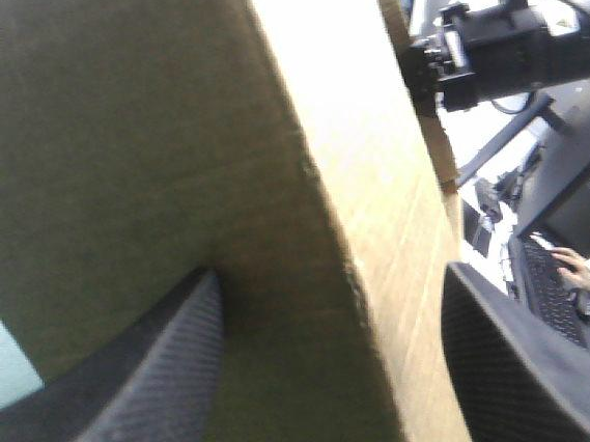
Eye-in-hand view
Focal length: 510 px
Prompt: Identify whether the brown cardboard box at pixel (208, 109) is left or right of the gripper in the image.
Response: Left.

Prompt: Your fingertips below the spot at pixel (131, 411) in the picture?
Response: No.

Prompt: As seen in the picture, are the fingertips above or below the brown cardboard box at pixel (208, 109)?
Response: Below.

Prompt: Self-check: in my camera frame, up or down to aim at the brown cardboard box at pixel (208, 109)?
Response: Up.

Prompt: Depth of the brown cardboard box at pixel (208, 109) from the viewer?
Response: 10.5cm.

